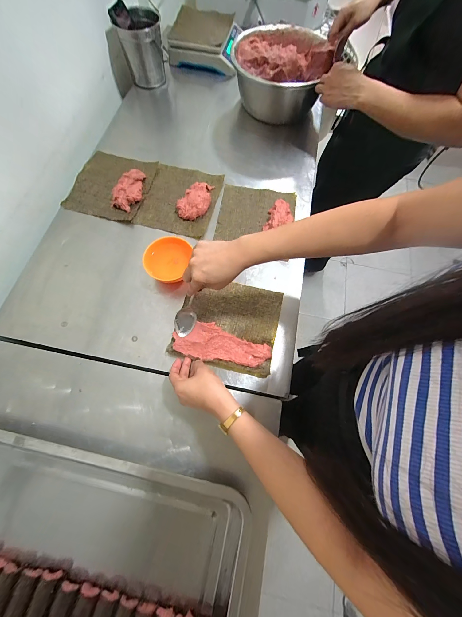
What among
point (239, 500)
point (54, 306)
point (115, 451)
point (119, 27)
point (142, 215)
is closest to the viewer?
point (239, 500)

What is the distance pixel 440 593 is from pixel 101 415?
0.482m

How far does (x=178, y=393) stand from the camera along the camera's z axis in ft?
1.267

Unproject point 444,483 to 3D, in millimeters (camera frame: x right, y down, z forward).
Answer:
(123, 101, 139)

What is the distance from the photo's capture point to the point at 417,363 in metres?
0.181

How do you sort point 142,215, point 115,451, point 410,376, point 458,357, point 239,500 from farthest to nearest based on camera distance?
point 142,215, point 115,451, point 239,500, point 410,376, point 458,357

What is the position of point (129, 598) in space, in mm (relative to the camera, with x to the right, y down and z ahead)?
(-143, 409, 342)

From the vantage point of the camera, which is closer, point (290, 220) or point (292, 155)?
point (290, 220)

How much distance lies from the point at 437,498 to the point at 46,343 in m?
0.586

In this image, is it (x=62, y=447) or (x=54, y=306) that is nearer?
(x=62, y=447)

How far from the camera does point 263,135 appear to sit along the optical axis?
28.13 inches

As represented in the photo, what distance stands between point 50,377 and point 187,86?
37.15 inches

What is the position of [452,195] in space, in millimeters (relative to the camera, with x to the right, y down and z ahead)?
(222, -114, 243)

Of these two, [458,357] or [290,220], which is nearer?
[458,357]

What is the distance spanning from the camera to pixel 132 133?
2.434 ft

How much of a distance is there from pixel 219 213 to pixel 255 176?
0.511 ft

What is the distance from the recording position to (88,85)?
0.703m

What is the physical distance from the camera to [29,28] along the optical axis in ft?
1.888

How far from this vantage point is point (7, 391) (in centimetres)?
45.1

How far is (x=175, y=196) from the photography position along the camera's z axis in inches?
24.55

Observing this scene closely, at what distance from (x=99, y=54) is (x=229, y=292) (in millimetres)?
794

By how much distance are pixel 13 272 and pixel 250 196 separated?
579 millimetres

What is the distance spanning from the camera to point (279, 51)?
2.224 feet
